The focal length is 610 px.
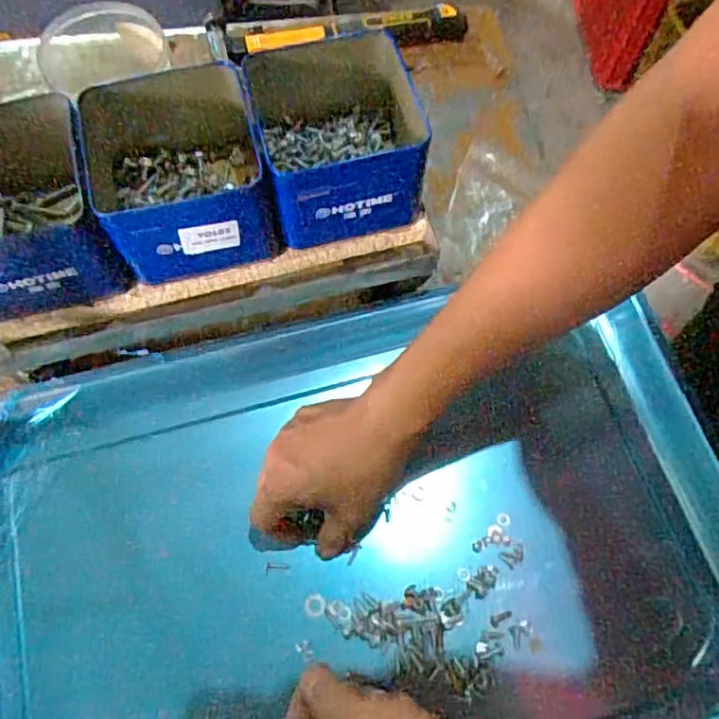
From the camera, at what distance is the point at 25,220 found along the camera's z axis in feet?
1.530

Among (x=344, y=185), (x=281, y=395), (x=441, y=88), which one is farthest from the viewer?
(x=441, y=88)

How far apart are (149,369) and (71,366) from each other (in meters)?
0.059

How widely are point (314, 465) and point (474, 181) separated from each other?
33.3 cm

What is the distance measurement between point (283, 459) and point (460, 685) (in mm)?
205

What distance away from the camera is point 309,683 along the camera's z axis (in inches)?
15.13

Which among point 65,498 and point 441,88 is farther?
point 441,88

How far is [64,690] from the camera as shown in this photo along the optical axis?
437mm

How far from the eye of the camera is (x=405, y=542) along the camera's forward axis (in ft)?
1.578

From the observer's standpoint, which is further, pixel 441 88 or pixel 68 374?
pixel 441 88

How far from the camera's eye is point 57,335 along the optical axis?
0.472 meters

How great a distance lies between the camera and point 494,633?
0.454 m

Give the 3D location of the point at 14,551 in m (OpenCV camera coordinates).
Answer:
(-0.258, 0.143, 0.460)

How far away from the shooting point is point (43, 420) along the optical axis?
47.2 cm

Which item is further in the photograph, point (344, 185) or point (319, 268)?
point (319, 268)

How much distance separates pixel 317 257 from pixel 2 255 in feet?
0.712

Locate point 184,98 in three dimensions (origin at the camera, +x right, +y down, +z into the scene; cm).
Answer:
(-13.0, -19.3, 45.4)

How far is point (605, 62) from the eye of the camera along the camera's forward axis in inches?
61.76

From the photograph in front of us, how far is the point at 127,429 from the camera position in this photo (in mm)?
494

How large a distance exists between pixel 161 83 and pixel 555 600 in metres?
0.483

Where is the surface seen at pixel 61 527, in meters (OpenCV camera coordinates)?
(-0.231, 0.130, 0.476)

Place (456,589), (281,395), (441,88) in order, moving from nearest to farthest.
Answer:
(456,589) → (281,395) → (441,88)

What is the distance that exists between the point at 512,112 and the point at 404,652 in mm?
527
